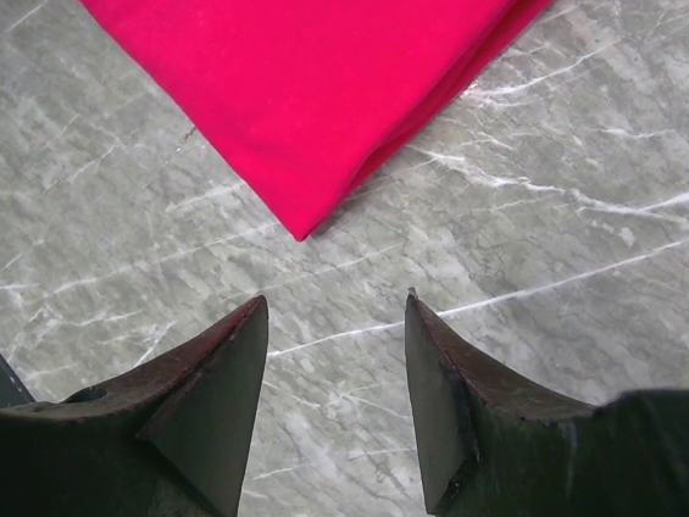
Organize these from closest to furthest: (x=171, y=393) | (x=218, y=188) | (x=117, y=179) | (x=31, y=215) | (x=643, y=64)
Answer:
(x=171, y=393), (x=643, y=64), (x=218, y=188), (x=117, y=179), (x=31, y=215)

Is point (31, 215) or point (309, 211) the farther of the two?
point (31, 215)

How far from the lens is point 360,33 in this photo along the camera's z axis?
0.733 ft

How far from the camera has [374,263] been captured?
0.880 ft

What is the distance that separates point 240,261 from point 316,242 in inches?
2.01

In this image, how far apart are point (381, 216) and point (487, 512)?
0.205 metres

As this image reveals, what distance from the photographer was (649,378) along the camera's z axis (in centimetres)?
23.7

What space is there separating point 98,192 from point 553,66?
0.923ft

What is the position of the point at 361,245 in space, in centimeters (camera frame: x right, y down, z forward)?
(1.0, -0.7, 26.9)

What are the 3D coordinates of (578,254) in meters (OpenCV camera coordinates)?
(0.116, -0.002, 0.236)

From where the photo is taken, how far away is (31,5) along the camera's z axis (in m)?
0.306

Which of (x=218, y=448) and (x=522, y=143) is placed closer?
(x=218, y=448)

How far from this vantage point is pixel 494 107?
0.772ft

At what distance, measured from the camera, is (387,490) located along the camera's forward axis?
29.2cm

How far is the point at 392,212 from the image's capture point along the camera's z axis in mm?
260

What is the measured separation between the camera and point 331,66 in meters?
0.230

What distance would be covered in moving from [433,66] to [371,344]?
15.2cm

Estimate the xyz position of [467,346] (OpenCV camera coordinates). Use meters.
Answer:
(0.027, 0.019, 0.104)

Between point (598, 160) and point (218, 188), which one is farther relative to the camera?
point (218, 188)

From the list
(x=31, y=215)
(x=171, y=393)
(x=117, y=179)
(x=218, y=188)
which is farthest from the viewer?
(x=31, y=215)

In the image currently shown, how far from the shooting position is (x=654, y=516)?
0.032 meters

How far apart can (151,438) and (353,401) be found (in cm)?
23.2

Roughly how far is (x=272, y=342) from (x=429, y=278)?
0.346ft
